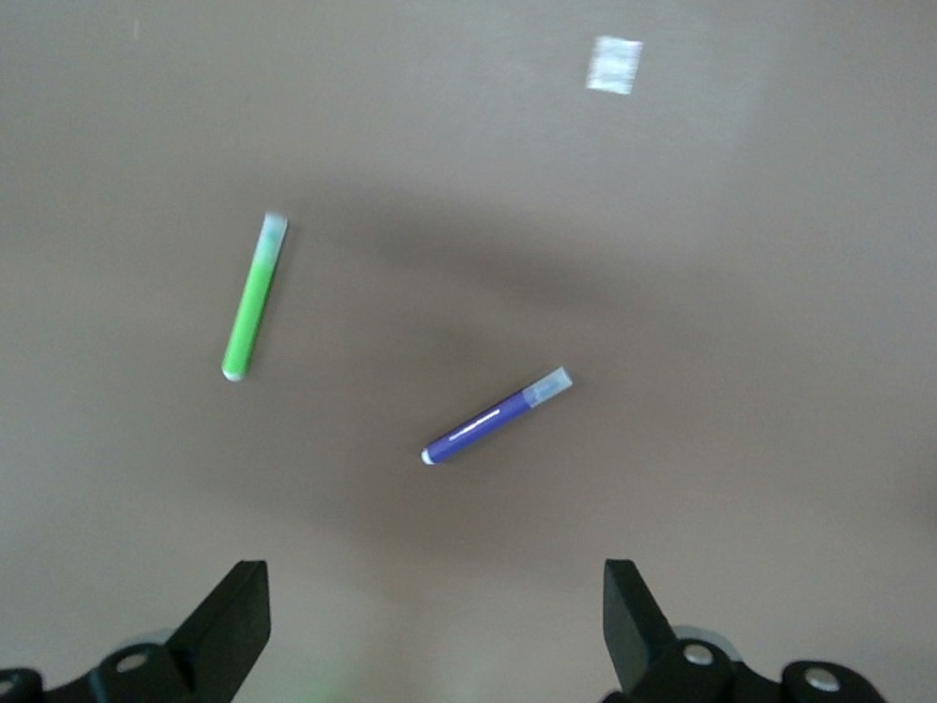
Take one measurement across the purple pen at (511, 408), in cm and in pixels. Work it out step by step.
Real size ≈ 14.0 cm
Edges: (422, 460), (569, 375)
Size in the image = √((569 - 422)² + (460 - 375)²) = 170 px
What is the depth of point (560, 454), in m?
0.463
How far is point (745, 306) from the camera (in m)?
0.402
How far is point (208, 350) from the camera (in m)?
0.454
